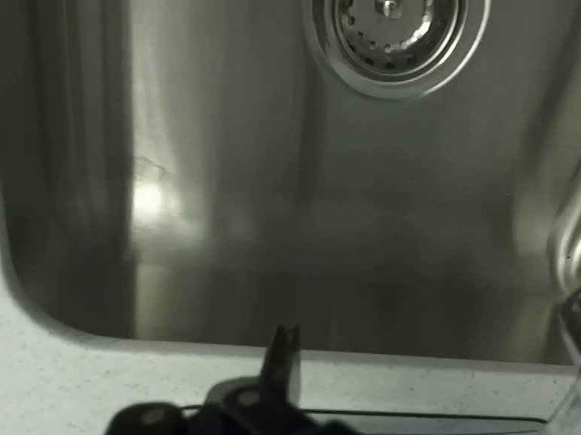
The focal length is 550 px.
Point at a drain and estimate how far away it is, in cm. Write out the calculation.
Pixel: (395, 46)
Opposite edges: (314, 49), (474, 49)
Span in the image = 474 - 314 = 160 px
True span: about 10.7 cm
Distance = focal length * true span / span in the image = 550 * 10.7 / 160 = 36.8 cm
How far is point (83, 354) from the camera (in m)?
0.273
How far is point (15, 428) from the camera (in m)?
0.293
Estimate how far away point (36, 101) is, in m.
0.277
